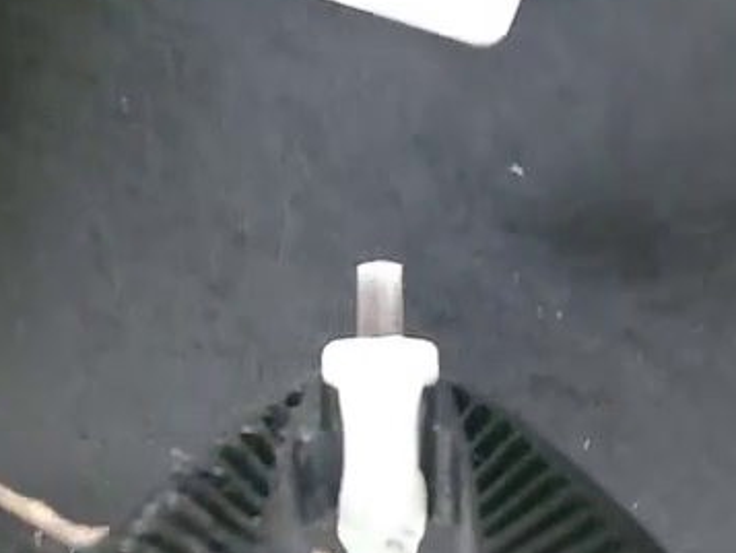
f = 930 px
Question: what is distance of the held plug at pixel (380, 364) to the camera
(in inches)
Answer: approximately 5.1 inches

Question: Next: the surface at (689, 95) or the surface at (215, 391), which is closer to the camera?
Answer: the surface at (689, 95)

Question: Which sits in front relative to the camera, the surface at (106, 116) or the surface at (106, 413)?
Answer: the surface at (106, 116)

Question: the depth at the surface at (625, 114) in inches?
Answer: approximately 5.9 inches

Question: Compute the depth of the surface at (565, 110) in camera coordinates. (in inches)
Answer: approximately 5.9 inches

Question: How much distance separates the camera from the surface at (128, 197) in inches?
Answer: approximately 6.9 inches

